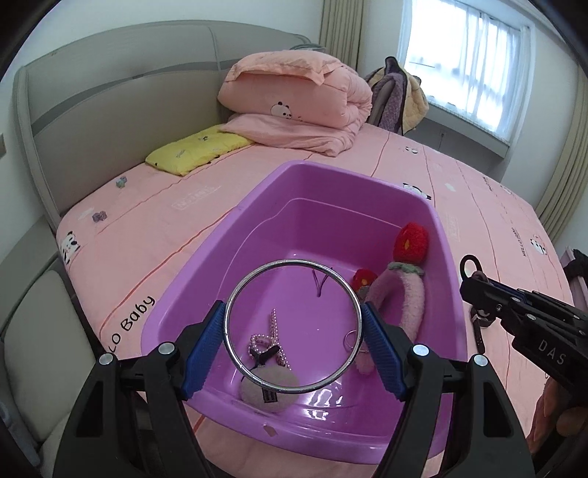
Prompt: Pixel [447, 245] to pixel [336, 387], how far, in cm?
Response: 24.8 cm

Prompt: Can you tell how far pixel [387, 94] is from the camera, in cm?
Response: 121.4 cm

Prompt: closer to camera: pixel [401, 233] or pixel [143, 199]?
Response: pixel [401, 233]

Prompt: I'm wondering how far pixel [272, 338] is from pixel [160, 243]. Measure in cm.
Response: 33.0 cm

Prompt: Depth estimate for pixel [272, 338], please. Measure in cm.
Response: 29.3 cm

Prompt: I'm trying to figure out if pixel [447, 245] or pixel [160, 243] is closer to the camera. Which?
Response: pixel [447, 245]

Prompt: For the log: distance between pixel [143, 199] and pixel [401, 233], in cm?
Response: 65.9 cm

